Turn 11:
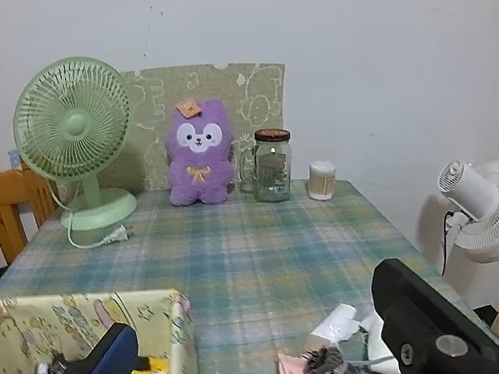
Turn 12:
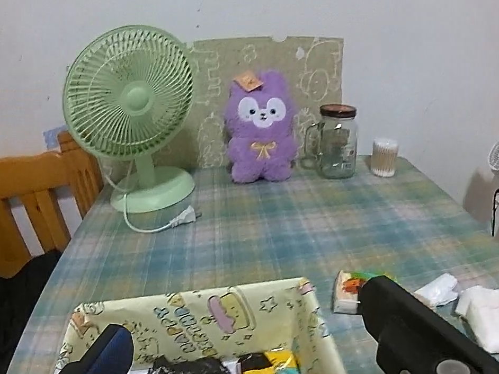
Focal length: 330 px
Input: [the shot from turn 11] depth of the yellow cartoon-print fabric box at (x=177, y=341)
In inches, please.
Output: ~8.7 inches.
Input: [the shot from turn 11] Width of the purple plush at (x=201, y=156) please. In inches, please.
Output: ~5.1 inches.
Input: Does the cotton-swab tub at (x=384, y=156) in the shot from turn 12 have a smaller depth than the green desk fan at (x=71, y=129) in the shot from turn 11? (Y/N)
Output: N.
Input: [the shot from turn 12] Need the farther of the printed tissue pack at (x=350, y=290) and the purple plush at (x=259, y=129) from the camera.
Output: The purple plush.
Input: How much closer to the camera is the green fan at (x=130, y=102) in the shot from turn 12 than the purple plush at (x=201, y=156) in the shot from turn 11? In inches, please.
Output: 8.2 inches.
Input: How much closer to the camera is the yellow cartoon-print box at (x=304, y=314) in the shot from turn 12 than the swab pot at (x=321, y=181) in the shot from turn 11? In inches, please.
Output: 16.5 inches.
